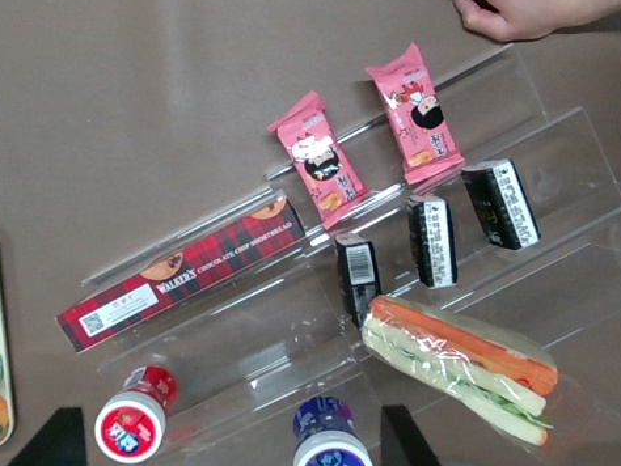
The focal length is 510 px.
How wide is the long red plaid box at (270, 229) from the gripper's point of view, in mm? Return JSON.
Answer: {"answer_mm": 41}
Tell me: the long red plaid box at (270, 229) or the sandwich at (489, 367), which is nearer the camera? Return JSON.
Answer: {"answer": "sandwich"}
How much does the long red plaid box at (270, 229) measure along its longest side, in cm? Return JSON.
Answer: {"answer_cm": 23.6}
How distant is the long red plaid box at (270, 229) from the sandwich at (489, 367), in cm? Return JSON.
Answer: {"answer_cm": 20.7}
